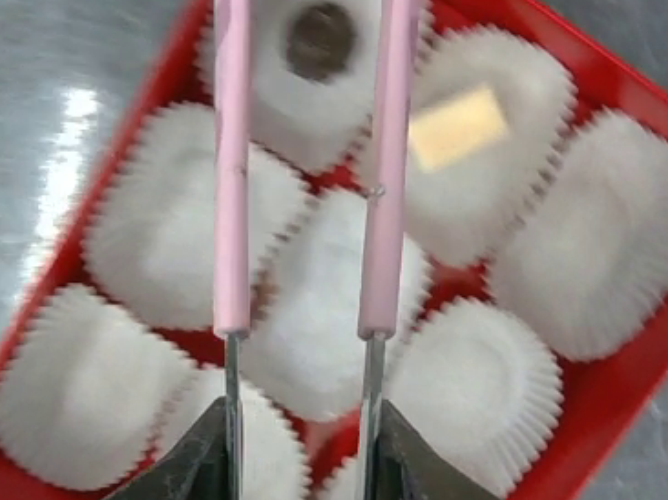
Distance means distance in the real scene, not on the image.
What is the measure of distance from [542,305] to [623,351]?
38 mm

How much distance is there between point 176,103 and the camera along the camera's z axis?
10.69 inches

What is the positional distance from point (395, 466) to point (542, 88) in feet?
0.66

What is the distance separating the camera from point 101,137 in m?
0.29

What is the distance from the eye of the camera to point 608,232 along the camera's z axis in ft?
0.98

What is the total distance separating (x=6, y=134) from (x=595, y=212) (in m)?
0.24

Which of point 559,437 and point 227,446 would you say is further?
point 559,437

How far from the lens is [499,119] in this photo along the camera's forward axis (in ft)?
0.90

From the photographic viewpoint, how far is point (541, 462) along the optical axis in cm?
28.1

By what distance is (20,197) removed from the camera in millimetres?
289

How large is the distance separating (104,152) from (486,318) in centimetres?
16.6

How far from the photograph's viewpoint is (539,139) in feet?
0.89

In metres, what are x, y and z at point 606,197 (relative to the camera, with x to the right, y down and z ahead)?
(0.111, -0.021, 0.298)

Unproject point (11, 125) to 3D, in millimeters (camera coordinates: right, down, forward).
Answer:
(-129, -50, 285)

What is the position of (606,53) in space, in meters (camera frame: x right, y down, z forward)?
(0.084, -0.060, 0.229)

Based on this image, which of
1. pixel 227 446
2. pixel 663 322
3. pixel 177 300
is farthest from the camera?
pixel 177 300

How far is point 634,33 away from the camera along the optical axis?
29.0 cm

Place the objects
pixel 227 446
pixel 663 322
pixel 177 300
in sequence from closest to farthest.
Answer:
1. pixel 227 446
2. pixel 663 322
3. pixel 177 300

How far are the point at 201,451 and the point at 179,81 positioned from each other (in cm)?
18.8

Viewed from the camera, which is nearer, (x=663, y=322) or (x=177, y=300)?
(x=663, y=322)

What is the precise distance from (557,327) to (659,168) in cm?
7.3

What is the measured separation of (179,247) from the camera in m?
0.29

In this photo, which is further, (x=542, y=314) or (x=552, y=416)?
(x=542, y=314)
